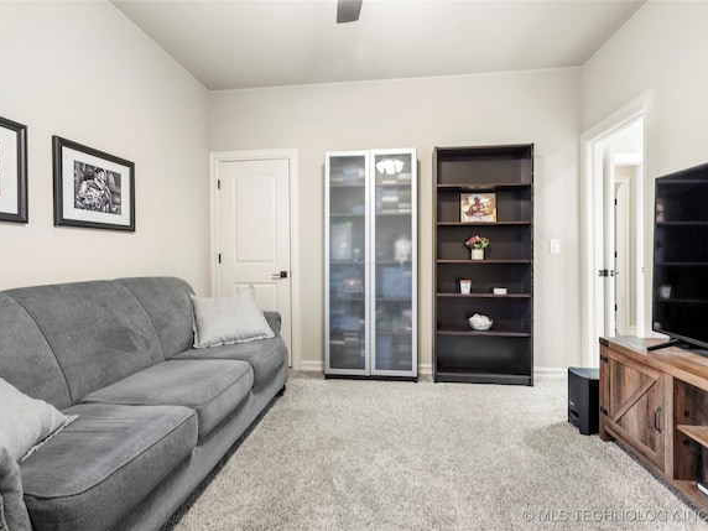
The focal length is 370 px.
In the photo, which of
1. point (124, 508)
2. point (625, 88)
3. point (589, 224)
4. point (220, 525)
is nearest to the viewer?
point (124, 508)

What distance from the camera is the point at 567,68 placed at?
325 cm

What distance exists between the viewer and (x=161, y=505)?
1.38 meters

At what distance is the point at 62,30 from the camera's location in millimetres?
2048

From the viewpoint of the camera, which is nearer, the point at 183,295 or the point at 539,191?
the point at 183,295

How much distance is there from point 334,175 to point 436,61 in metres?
1.27

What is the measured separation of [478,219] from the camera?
326 cm

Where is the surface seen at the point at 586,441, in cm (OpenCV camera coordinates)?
(133, 100, 213)

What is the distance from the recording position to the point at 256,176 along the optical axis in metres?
3.61

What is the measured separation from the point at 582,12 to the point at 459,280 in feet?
6.93

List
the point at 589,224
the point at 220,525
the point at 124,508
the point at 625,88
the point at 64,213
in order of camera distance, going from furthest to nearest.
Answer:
the point at 589,224 → the point at 625,88 → the point at 64,213 → the point at 220,525 → the point at 124,508

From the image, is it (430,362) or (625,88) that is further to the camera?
(430,362)

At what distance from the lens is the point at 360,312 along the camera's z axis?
11.0 ft

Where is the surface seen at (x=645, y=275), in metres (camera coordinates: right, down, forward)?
(1.86, 0.06, 2.38)

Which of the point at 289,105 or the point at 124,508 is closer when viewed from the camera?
the point at 124,508

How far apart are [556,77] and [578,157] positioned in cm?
73

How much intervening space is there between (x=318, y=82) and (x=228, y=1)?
1229mm

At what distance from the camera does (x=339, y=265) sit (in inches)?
133

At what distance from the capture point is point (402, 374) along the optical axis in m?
3.24

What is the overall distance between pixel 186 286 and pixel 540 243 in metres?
2.99

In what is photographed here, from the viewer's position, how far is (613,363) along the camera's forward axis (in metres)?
2.05

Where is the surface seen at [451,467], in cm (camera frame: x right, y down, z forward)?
(49, 102, 188)

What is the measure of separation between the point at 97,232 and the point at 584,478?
9.83ft
